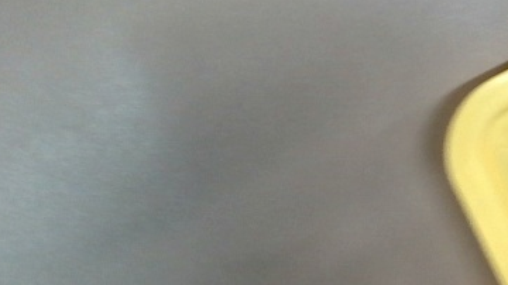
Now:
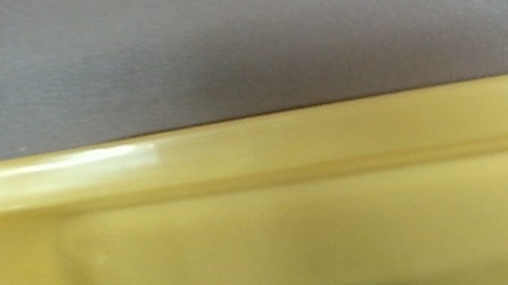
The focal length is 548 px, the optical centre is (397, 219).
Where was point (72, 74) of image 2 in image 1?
[495, 12]
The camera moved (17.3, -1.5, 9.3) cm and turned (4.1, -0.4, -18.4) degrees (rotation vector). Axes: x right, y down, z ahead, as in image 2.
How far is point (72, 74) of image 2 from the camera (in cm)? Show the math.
Same point in image 1: (495, 12)
Lens distortion: small
Corrected for the turn = (495, 12) rotated by (-4.1, 0.4, 18.4) degrees = (550, 96)
Parallax in x = 550 − 72 = 478 px
Pixels from centre = 550 − 397 = 153 px
Depth = (focal length × move right − pixels from centre × move ahead) ÷ parallax = (548 × 17.3 − 153 × 9.3) ÷ 478 = (9480.4 − 1422.9) ÷ 478 = 8057.5 ÷ 478 = 16.9 cm
